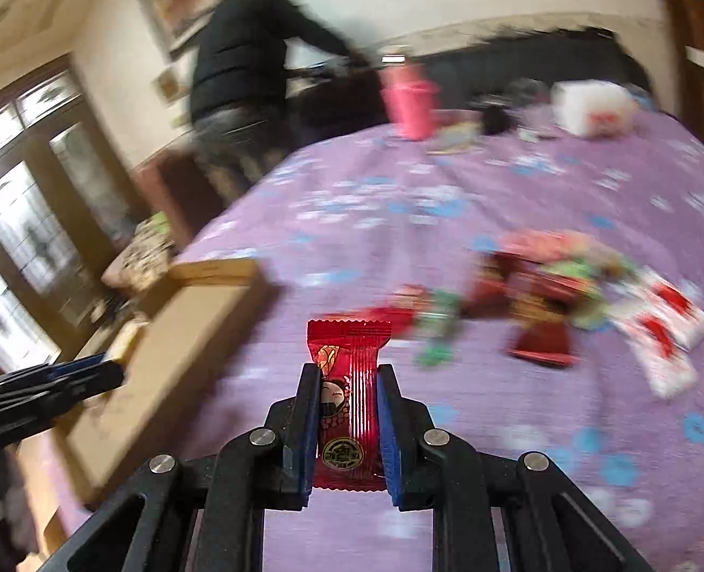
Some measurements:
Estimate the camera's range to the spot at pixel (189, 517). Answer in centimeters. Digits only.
5.7
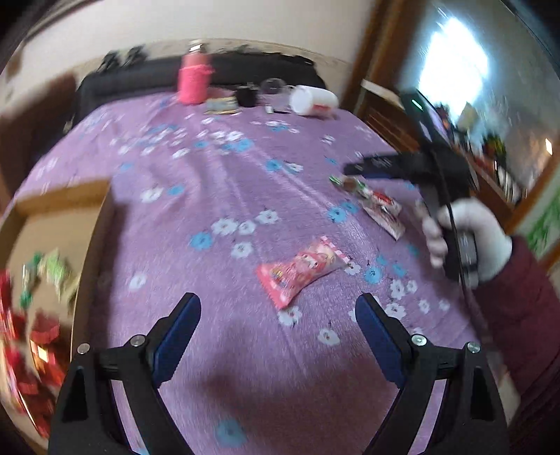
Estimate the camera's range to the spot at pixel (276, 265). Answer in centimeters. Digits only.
19.0
